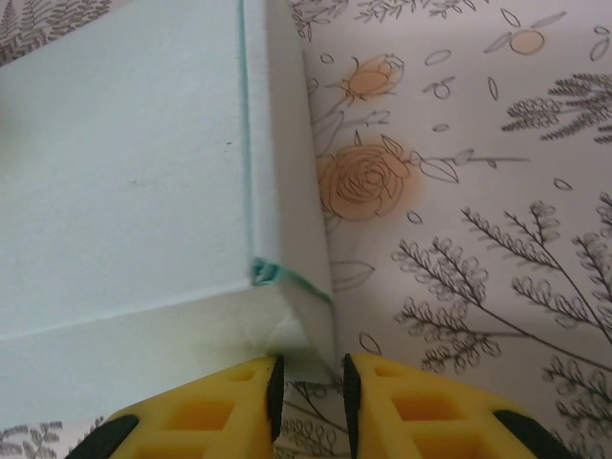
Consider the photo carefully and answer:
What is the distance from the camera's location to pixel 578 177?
3.72 inches

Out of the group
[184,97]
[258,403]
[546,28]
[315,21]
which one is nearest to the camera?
[258,403]

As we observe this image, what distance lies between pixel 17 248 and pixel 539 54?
153mm

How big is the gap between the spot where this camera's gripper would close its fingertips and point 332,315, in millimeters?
16

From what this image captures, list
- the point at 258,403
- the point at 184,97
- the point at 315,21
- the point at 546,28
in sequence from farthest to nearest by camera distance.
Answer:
the point at 315,21
the point at 546,28
the point at 184,97
the point at 258,403

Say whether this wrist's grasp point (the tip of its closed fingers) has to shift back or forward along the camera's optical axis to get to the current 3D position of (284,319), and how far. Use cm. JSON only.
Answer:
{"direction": "back", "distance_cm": 1.9}

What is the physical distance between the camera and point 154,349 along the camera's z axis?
0.269ft

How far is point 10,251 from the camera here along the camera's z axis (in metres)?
0.093

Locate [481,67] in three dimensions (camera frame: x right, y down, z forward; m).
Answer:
(0.054, -0.050, 0.115)

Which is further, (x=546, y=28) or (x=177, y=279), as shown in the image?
(x=546, y=28)

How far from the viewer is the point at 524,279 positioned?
9.0 centimetres

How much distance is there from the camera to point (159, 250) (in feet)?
0.244

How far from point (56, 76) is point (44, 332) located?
0.083 meters

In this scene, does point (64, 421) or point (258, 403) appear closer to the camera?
point (258, 403)

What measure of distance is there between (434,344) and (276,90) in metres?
0.073

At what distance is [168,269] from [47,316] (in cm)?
3.2

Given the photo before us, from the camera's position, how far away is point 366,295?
0.336ft

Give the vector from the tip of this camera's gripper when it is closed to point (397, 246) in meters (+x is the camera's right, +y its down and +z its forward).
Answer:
(0.023, -0.031, 0.011)

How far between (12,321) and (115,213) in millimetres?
33

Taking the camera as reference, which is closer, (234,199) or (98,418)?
(234,199)

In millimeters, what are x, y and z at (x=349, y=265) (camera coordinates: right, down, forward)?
(12, 10, 107)

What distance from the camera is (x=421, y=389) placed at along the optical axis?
0.232 ft

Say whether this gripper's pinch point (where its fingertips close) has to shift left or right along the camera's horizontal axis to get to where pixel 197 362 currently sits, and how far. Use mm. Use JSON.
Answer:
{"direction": "left", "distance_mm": 27}

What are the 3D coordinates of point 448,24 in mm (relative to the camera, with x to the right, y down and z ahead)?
(47, -69, 125)

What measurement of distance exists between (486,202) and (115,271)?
9.2 centimetres

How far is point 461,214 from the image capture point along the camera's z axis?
10.1cm

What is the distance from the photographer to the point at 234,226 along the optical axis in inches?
2.76
